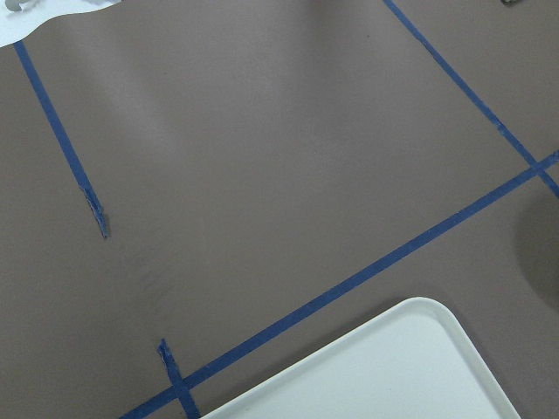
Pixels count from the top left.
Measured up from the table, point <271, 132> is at 0.0 inches.
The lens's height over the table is 14.1 inches.
